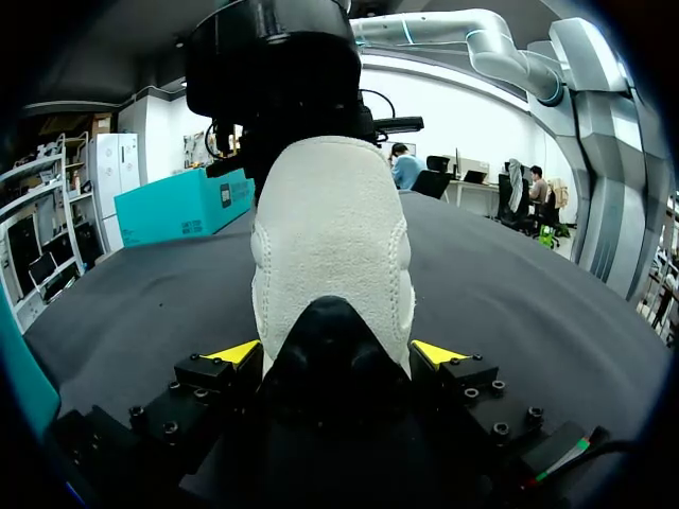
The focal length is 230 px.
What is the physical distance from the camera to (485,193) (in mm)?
3321

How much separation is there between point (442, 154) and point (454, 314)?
363.6 cm

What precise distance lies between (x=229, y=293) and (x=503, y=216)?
301.5 centimetres

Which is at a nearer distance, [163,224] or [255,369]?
[255,369]

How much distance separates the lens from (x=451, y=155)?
9.751 ft

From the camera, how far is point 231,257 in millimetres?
292

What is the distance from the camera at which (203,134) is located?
2.630 m

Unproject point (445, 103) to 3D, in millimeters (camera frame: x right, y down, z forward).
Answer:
(1706, -2493, 2615)

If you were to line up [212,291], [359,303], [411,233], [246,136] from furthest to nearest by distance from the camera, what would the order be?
[411,233] → [212,291] → [246,136] → [359,303]

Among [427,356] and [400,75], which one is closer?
[427,356]

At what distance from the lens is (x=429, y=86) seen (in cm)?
250.8

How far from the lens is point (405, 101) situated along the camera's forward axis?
2624 millimetres

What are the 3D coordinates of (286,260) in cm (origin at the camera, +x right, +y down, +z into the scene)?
(-1.8, 0.0, 7.9)

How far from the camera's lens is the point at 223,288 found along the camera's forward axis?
0.212 metres

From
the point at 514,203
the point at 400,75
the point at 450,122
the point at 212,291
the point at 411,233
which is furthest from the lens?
the point at 450,122

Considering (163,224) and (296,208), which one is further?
(163,224)

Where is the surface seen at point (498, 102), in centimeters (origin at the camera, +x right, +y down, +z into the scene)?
(294.9, -290.4, 252.3)

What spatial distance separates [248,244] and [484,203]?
4320 mm

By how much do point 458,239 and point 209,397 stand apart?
15.03 inches

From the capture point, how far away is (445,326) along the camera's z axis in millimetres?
151

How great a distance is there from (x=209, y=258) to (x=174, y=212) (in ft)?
0.632

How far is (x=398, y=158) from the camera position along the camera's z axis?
226.9cm

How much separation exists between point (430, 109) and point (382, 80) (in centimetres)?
86.0
